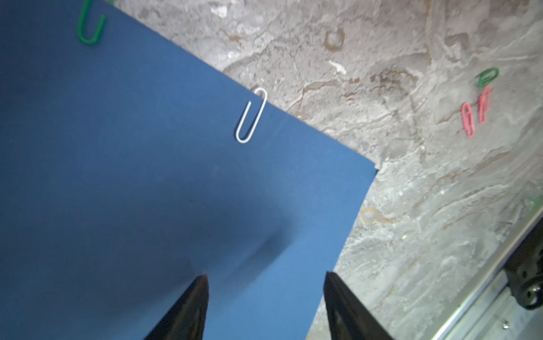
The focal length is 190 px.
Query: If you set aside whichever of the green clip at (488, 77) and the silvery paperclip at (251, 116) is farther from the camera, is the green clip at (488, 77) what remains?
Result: no
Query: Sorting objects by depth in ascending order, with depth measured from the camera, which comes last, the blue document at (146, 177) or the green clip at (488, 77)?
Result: the green clip
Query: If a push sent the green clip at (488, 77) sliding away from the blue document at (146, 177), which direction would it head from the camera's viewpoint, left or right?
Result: right
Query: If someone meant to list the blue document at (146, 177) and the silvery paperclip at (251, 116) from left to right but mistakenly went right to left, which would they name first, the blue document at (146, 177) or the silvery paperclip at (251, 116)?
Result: the silvery paperclip
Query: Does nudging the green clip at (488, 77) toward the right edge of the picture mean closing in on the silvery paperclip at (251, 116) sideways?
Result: no
